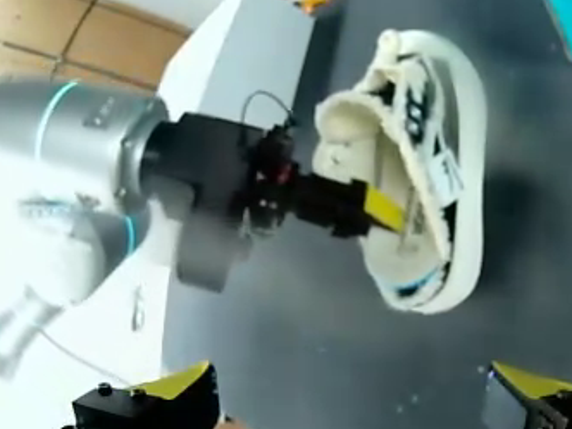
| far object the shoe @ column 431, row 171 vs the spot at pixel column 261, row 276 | the spot at pixel column 261, row 276 |
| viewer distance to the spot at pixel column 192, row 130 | 24.5 centimetres |
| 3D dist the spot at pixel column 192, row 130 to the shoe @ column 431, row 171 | 16.5 centimetres |
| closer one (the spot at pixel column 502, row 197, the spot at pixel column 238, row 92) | the spot at pixel column 502, row 197 |
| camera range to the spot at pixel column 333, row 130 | 26.6 centimetres |
